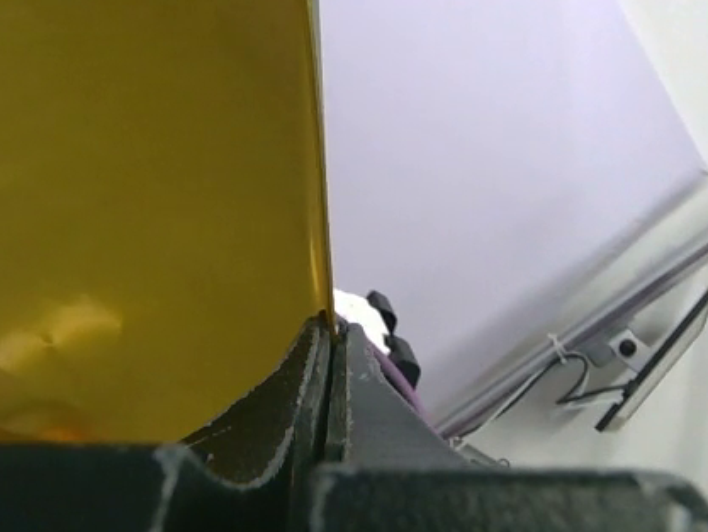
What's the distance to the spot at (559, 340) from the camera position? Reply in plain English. It's roughly 95.0 centimeters from the lens.
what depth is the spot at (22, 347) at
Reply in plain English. The spot at (22, 347) sits about 16.1 centimeters away.
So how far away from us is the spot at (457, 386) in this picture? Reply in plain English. About 99.9 centimeters.
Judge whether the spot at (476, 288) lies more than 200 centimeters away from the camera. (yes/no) no
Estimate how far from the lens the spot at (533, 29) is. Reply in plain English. 84.0 centimeters from the camera.
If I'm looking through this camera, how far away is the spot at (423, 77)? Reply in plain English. Its depth is about 82.9 centimeters.
